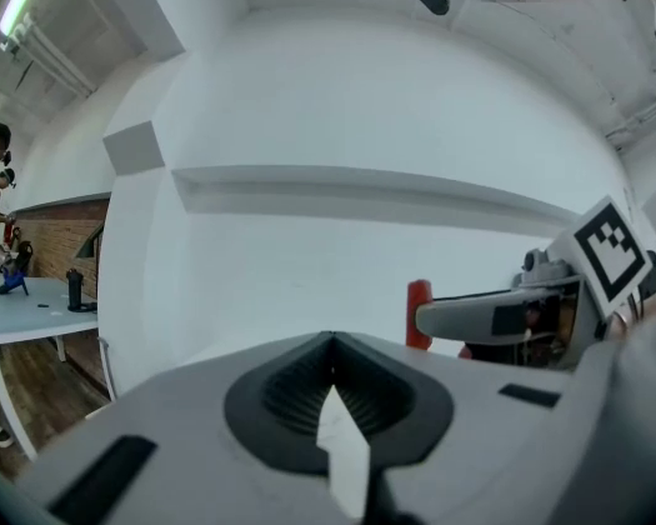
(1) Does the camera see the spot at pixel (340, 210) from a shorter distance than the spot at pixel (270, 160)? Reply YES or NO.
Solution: NO.
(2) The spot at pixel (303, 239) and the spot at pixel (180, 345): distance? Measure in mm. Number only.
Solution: 779
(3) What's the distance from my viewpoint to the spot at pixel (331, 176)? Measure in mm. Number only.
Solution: 700
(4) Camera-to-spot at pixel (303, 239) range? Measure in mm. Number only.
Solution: 765
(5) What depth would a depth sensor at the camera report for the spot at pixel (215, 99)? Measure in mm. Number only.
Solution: 635
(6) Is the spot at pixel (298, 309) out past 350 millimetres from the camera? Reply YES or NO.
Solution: YES.
